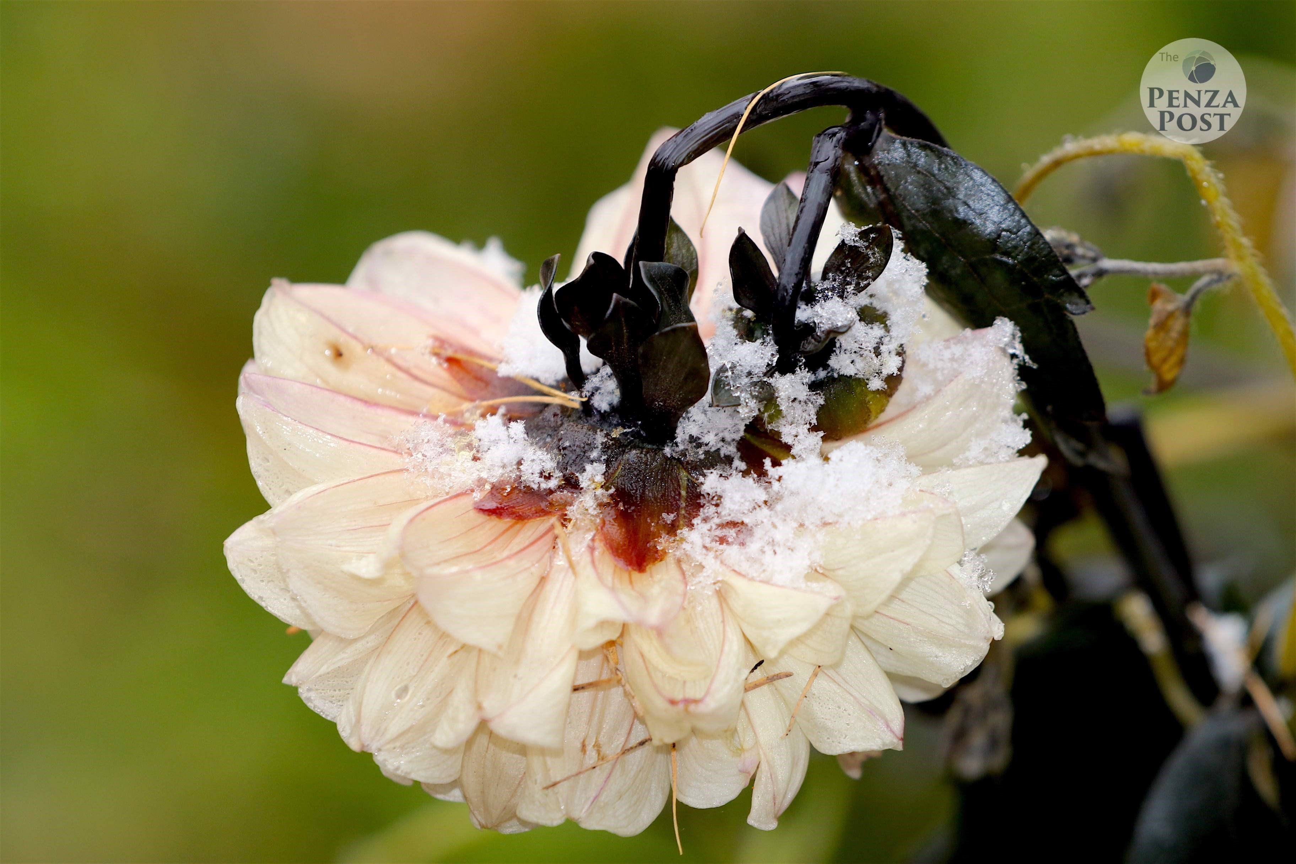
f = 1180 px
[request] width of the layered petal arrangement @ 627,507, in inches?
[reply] 3.9in.
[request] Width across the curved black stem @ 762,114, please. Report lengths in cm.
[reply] 0.4cm.
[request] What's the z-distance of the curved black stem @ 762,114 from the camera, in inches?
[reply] 5.4in.
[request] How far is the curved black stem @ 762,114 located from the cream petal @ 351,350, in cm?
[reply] 6.4cm.
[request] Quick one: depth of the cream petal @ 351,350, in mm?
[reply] 160mm.
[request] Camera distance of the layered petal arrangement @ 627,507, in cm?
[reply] 14.1cm.
